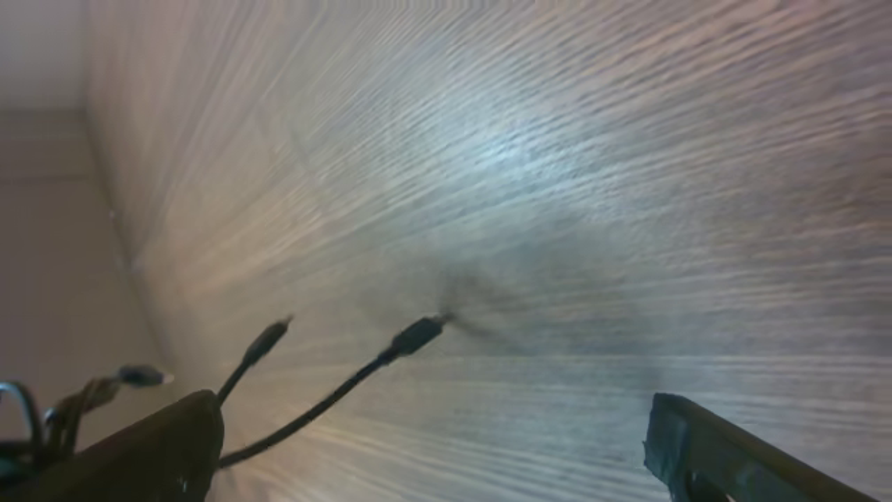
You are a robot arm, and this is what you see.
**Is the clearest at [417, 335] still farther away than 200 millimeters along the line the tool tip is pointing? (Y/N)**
N

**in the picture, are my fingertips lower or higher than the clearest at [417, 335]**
lower

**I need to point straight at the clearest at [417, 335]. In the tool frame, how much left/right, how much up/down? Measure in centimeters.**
1.3 centimeters to the left and 6.7 centimeters down

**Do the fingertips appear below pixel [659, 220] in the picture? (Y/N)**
Y

